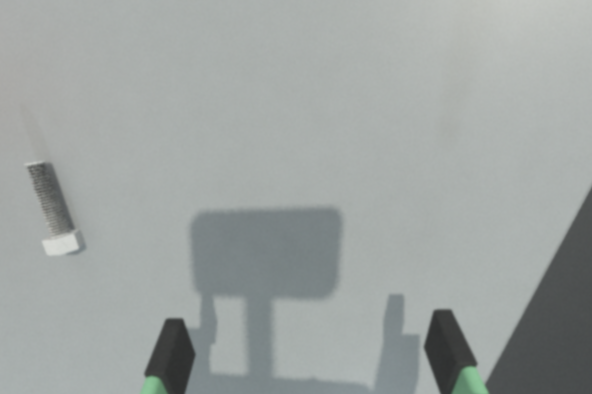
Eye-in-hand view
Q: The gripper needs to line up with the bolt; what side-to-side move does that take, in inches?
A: left by 5.3
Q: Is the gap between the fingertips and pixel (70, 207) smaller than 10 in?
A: yes
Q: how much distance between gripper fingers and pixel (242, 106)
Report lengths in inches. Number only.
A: 3.8
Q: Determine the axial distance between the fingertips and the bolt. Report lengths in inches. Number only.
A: 2.9
